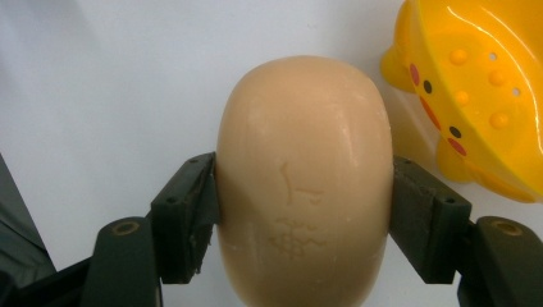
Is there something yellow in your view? Yes, there is.
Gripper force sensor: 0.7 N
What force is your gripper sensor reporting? 0.7 N
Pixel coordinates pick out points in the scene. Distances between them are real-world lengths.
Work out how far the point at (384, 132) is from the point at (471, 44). That's roughly 3.5 inches.
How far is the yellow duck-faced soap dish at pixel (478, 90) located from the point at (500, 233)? It comes to 3.7 inches.
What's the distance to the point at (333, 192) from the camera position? Roughly 2.9 inches from the viewpoint.
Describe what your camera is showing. Two black gripper fingers are on either side of a smooth, tan bar that looks like soap, above a pale surface with a yellow dish with a face on it to the right.
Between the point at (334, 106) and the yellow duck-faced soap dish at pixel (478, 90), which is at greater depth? That would be the yellow duck-faced soap dish at pixel (478, 90).
